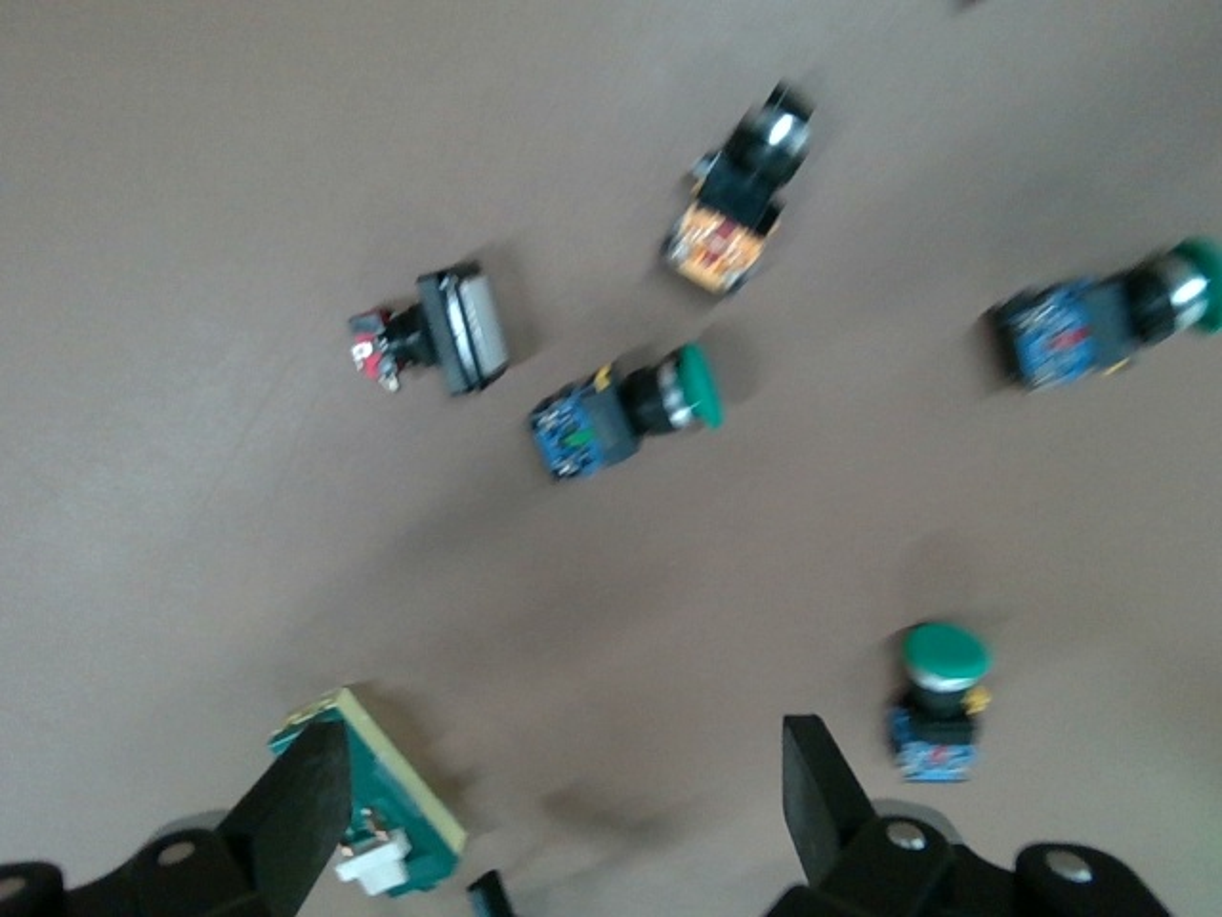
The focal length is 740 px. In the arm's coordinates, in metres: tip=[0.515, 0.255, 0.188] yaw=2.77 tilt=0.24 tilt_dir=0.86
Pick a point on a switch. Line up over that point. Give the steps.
Switch: pixel (371, 795)
Going straight down, the gripper lands at: (617, 471)
Offset right in the image ~ -0.130 m
Offset up in the image ~ -0.182 m
Image right, in the arm's axes = (cos(yaw), sin(yaw)) = (cos(2.77), sin(2.77)) = (-0.932, 0.363)
Image up, in the arm's axes = (-sin(yaw), cos(yaw)) = (-0.363, -0.932)
Move = offset right * image right + offset up * image up = -0.130 * (-0.932, 0.363) + (-0.182) * (-0.363, -0.932) = (0.187, 0.122) m
Goal = tip + move = (0.515, 0.255) + (0.187, 0.122) = (0.702, 0.377) m
Length of the move = sqrt(0.187**2 + 0.122**2) = 0.223 m
Lined up to begin with (within 0.02 m)? 0.223 >= 0.02, so no
